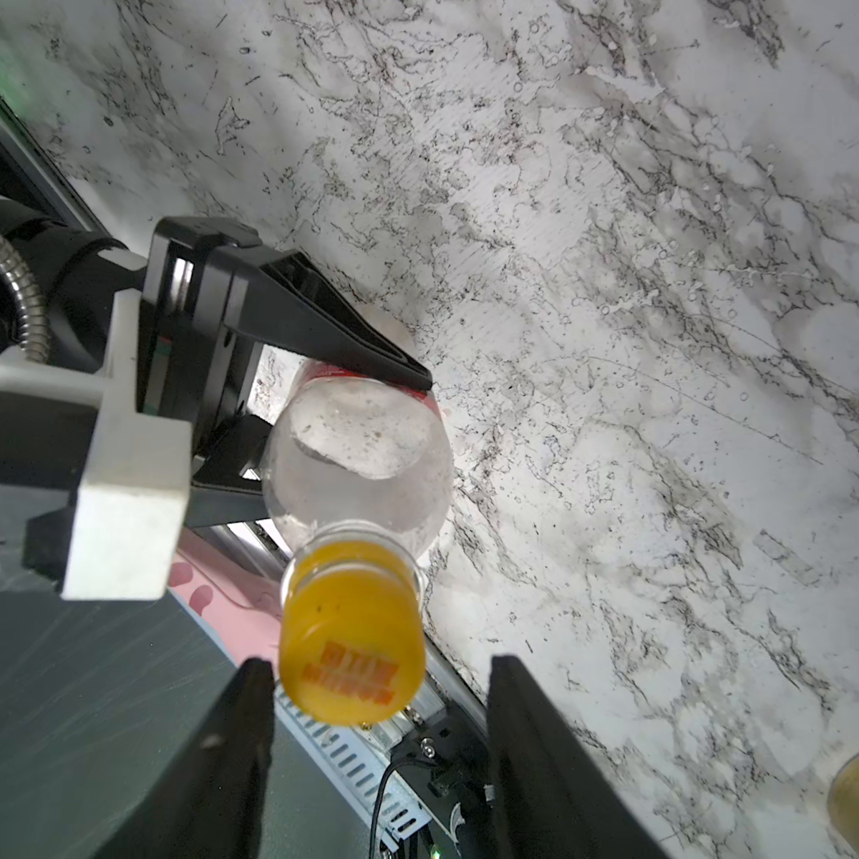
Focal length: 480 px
[request] Determine, in the wrist camera frame, whether the TCP must shift up or down to point straight at the orange-yellow cap at pixel (350, 615).
[reply] Up
[request] For alignment with the bottle at pixel (355, 669), how much vertical motion in the tool frame does the gripper need?
[reply] Up 0.011 m
[request] For alignment with the orange-yellow cap at pixel (350, 615), what lateral step should the arm take?
[reply] Left 0.007 m
[request] What depth does the camera see the bottle at pixel (355, 669) at?
[reply] 0.087 m
